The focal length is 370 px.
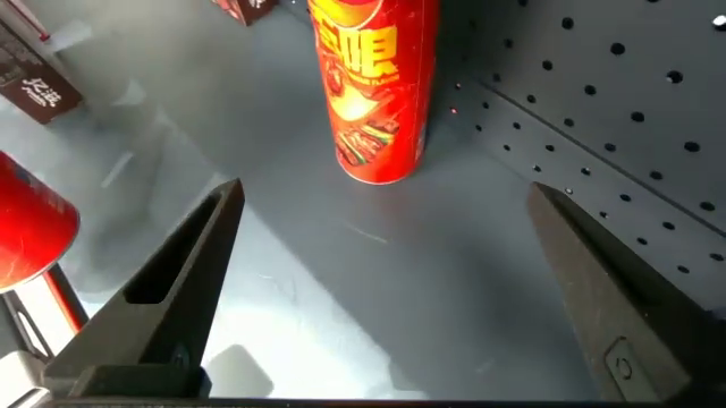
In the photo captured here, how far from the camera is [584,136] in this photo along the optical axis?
0.207 meters

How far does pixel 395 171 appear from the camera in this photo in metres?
0.265

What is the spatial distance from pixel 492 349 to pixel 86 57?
45.2 centimetres

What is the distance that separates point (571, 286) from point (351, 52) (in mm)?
133

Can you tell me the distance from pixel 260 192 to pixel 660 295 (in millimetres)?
255

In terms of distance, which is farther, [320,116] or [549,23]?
[320,116]

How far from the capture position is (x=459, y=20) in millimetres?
220

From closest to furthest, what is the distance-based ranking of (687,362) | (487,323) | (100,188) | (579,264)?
1. (687,362)
2. (579,264)
3. (487,323)
4. (100,188)

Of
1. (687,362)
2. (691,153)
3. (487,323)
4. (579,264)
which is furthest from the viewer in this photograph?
(487,323)

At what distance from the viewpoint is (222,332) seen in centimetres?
24.7

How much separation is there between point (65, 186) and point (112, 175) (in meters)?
0.041

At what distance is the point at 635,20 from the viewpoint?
0.151m

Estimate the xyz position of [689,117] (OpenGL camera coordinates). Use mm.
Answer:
(143, 38, -160)

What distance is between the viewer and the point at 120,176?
0.999 feet

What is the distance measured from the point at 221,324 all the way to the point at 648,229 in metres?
0.274

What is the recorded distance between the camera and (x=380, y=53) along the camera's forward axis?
16.9cm

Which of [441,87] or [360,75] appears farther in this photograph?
[441,87]

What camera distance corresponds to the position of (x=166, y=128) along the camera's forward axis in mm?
322

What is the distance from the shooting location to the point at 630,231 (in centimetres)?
22.8

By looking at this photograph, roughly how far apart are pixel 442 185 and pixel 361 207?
0.063m

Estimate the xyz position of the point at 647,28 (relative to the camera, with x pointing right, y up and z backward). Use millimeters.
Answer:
(117, 71, -150)

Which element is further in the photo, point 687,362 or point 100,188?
point 100,188

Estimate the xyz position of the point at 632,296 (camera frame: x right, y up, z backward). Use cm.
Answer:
(5.6, -1.9, -7.6)
